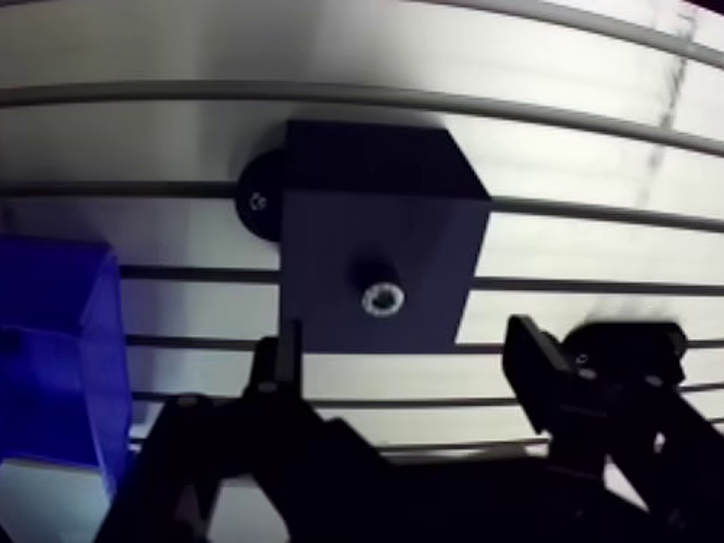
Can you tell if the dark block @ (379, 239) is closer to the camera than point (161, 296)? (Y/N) Y.
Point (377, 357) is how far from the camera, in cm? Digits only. 33.0
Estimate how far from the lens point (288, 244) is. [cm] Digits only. 19.5
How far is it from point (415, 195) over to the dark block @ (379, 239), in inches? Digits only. 0.8
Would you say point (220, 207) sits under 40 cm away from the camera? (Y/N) Y.
